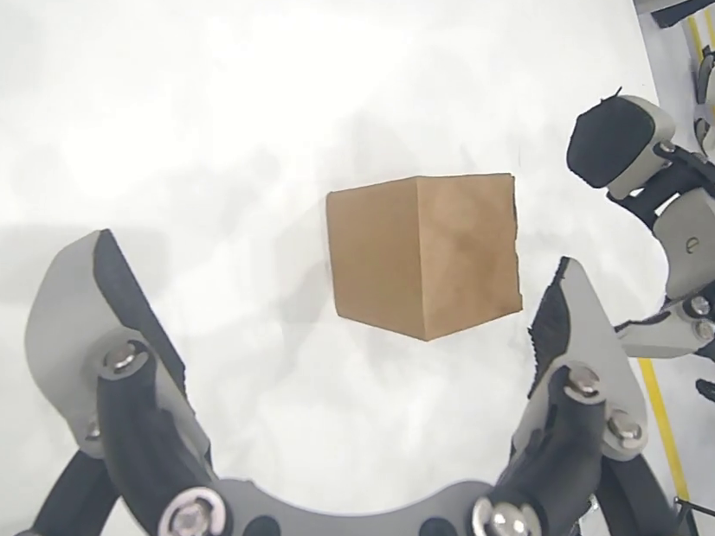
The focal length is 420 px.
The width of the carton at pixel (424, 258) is 10.9 cm.
